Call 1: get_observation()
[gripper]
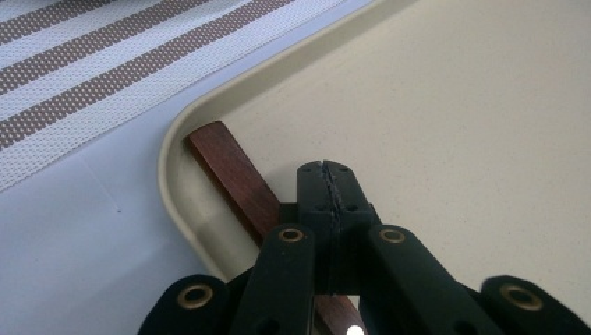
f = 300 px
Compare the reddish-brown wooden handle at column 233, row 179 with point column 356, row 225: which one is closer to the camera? point column 356, row 225
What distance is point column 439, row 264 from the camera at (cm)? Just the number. 6.2
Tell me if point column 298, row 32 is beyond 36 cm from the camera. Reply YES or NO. NO
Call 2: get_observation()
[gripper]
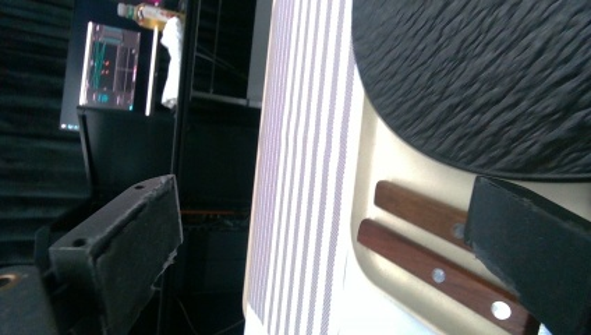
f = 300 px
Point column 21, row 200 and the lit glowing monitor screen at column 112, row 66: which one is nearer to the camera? lit glowing monitor screen at column 112, row 66
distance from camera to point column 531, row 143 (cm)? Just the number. 9.3
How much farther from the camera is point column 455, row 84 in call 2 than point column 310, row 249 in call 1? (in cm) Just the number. 5.9
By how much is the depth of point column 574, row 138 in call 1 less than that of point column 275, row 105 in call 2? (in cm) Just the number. 21.9
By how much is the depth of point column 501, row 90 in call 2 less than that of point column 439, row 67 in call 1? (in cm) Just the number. 5.0
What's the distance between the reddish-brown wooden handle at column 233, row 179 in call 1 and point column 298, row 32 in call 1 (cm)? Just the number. 9.1
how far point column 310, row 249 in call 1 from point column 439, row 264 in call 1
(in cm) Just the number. 2.7
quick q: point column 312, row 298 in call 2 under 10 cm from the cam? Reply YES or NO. NO
